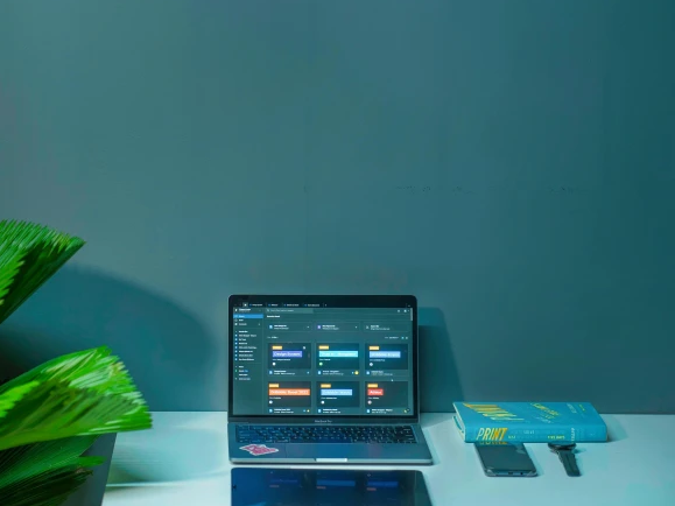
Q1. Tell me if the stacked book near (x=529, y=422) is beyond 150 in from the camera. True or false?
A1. false

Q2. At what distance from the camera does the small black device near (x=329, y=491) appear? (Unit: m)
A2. 1.716 m

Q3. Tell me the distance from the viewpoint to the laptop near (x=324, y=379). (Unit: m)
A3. 1.918 m

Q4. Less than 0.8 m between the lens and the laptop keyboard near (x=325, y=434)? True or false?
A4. false

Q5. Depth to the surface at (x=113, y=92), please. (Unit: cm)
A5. 194.4 cm

